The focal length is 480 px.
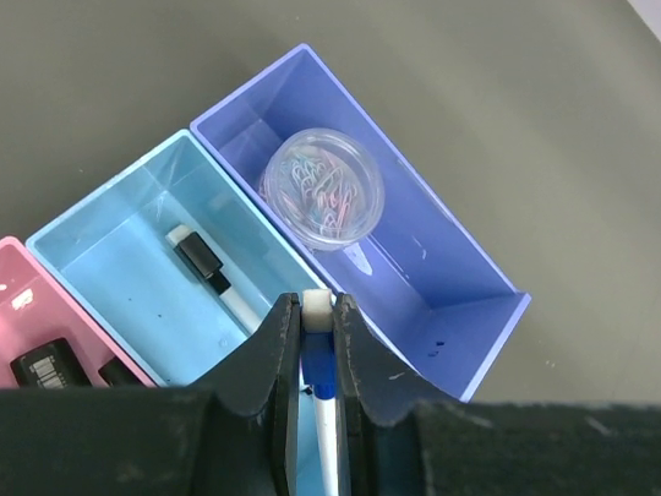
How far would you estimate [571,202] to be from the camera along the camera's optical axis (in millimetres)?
375

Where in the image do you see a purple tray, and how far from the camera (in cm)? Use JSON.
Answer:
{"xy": [442, 279], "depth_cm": 27.5}

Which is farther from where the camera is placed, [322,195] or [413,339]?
[413,339]

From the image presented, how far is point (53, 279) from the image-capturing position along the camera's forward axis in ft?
0.523

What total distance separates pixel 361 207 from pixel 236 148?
3.26 inches

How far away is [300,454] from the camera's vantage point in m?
0.252

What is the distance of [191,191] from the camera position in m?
0.228

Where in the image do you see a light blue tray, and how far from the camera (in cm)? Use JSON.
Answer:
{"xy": [118, 255], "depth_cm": 23.3}

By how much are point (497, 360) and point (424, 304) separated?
0.222ft

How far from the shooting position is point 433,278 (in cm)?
28.0

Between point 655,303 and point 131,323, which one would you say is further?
point 655,303

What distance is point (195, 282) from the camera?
0.807 feet

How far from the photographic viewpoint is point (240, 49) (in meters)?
0.286

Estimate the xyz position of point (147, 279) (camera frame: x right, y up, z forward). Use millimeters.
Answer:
(-92, -16, 237)

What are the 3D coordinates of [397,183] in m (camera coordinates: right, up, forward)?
(0.034, 0.033, 0.243)

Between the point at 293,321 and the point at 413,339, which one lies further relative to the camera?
the point at 413,339

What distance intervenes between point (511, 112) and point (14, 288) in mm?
344

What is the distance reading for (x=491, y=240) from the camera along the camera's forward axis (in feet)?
1.103

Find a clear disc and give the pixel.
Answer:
(322,187)

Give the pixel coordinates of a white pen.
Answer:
(327,457)

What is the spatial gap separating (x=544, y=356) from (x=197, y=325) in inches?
9.37
